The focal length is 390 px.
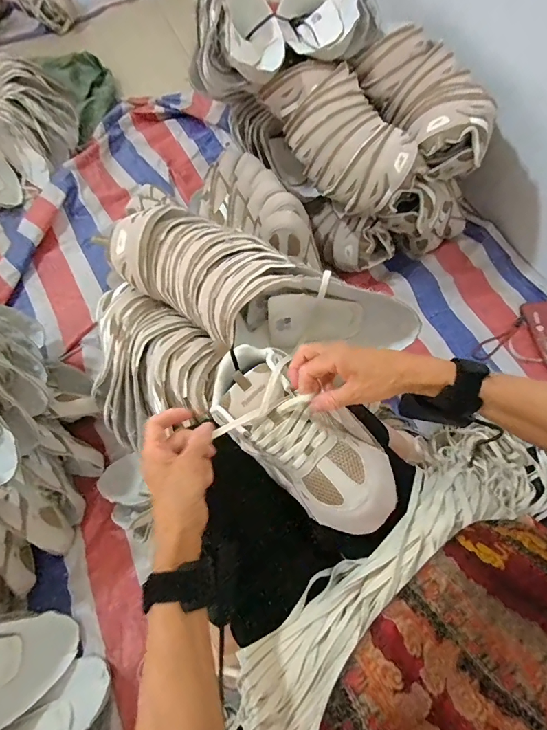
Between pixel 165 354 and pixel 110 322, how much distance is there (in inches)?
6.01

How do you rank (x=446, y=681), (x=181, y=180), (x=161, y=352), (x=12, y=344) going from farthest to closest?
(x=181, y=180)
(x=12, y=344)
(x=161, y=352)
(x=446, y=681)

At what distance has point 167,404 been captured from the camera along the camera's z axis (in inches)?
21.13

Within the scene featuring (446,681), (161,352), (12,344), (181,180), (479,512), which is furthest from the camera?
(181,180)

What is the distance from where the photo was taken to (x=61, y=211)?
103.8 centimetres

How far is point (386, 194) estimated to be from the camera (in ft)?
2.320

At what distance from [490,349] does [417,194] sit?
36.0cm

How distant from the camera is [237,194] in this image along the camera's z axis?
2.726 feet

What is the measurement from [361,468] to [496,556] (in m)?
0.132

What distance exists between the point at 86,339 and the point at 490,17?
1045 mm

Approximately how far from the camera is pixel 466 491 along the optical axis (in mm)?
398

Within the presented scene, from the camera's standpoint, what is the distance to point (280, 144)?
2.949 ft

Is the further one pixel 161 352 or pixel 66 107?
pixel 66 107

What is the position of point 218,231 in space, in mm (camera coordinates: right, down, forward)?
(-83, -203, 590)

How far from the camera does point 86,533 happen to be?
0.718 meters

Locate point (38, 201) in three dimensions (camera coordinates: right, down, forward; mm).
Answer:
(-619, -431, 1024)

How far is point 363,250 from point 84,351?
65.4cm

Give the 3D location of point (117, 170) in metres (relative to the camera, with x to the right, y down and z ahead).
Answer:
(-0.452, -0.562, 1.126)

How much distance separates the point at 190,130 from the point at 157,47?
27.42 inches

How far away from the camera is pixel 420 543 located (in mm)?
366

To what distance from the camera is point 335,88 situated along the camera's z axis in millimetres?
742

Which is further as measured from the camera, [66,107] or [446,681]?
[66,107]

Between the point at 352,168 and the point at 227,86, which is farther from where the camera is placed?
the point at 227,86
